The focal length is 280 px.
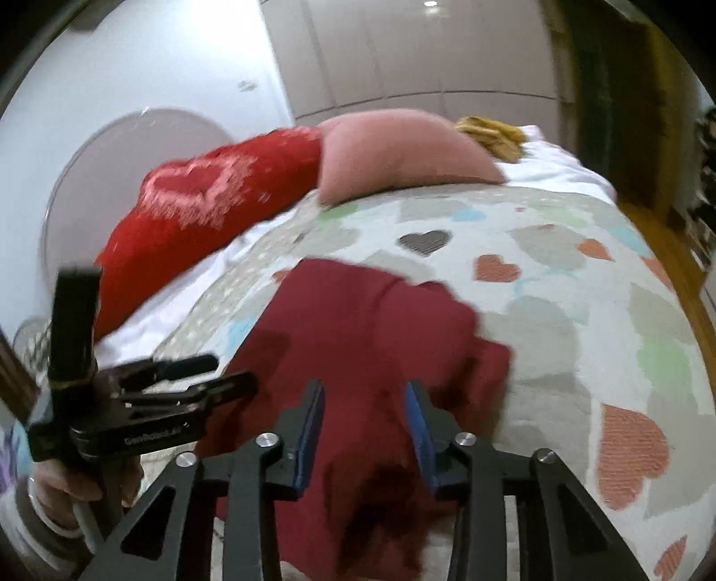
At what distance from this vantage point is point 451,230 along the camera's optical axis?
1.273ft

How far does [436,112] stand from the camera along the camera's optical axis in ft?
4.921

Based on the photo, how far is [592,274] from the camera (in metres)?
0.255

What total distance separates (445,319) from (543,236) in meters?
0.270

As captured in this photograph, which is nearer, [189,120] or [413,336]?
[413,336]

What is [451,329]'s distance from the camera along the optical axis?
7.54 inches

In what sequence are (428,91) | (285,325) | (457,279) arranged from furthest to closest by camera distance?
(428,91) > (457,279) > (285,325)

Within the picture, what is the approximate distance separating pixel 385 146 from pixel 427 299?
16.01 inches

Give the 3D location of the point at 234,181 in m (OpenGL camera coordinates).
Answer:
(-0.290, 0.315, -0.537)

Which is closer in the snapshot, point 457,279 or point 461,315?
point 461,315

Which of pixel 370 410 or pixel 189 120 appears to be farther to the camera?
pixel 189 120

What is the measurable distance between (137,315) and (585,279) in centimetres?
75.1

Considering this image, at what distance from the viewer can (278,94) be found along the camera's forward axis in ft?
5.472

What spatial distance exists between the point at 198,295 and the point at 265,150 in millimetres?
432

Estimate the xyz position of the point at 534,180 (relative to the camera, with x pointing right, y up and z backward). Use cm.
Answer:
(41.2, 32.1, -49.3)

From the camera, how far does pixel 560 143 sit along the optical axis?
1251 millimetres

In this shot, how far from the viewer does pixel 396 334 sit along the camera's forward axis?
0.202 meters

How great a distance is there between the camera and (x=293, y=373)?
19.8 cm

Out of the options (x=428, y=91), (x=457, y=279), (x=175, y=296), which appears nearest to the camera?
(x=457, y=279)

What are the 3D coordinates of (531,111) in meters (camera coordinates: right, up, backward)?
(1.159, 1.385, -1.183)

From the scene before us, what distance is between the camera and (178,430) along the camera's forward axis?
115mm

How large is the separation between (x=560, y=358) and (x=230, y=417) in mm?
285

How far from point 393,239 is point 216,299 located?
0.293m
